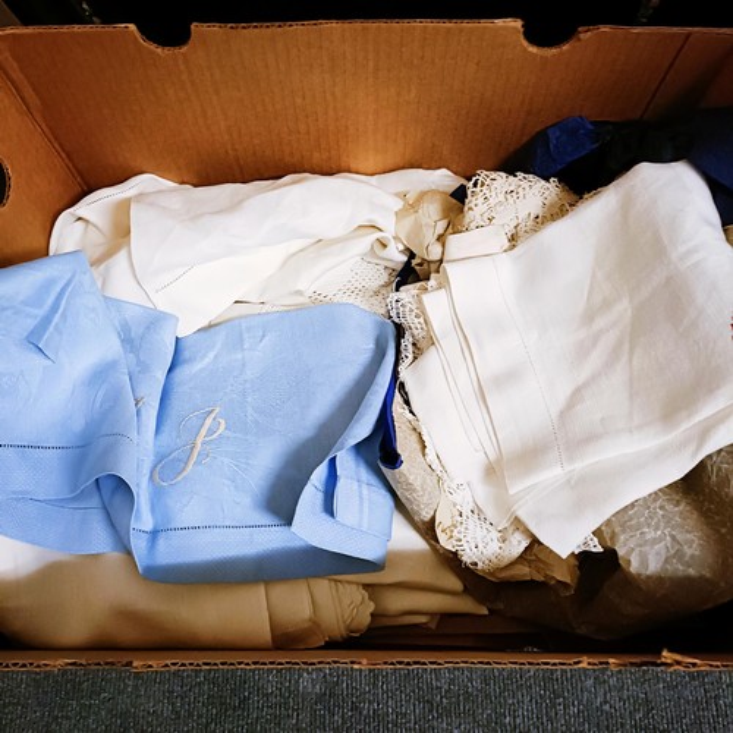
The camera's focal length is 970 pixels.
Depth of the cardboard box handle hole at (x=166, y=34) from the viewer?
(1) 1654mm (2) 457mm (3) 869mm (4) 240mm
3
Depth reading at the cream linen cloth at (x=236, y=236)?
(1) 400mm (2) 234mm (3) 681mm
3
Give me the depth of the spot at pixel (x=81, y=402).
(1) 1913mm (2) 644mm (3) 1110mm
2
